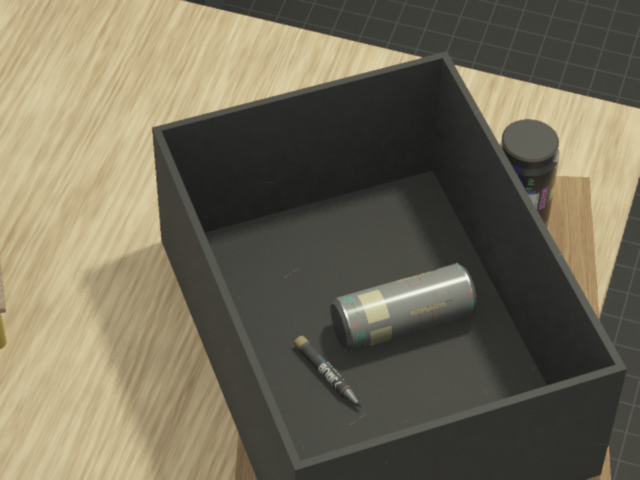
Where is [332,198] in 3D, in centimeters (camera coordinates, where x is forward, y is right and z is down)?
(194.9, 1.3, -4.3)

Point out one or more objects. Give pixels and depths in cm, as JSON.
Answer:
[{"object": "marker", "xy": [325, 369], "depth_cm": 180.0}]

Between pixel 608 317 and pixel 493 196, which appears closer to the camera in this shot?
pixel 493 196

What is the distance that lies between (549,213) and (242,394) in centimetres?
40.0

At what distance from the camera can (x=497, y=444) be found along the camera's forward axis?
163.6 centimetres

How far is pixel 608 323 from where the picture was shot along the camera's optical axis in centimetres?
276.1

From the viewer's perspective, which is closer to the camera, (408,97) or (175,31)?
(408,97)

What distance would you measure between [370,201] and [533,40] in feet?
4.089

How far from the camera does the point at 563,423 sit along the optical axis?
1.649m

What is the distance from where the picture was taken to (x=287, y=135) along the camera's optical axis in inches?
72.82

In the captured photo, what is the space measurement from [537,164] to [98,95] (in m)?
0.505

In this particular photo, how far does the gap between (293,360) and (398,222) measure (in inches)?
7.95

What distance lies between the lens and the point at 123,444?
1763 mm

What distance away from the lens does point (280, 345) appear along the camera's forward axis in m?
1.832

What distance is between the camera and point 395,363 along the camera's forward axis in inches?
71.66

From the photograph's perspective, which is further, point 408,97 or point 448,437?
point 408,97

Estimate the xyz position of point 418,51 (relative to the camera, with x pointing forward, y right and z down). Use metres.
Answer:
(3.102, 0.161, -0.308)

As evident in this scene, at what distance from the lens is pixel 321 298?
1868 millimetres
